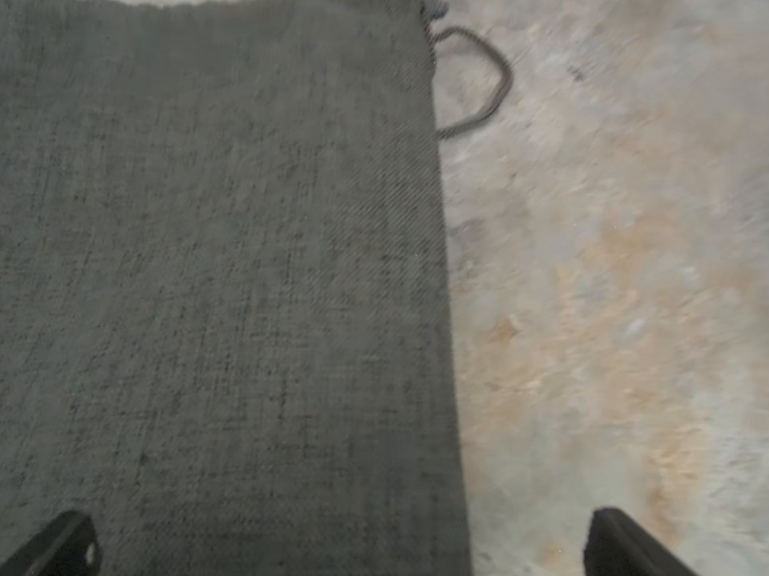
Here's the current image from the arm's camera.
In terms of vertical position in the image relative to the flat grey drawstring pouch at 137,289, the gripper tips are further down.
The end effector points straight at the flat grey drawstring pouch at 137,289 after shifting 7 centimeters to the left and 0 centimeters up.
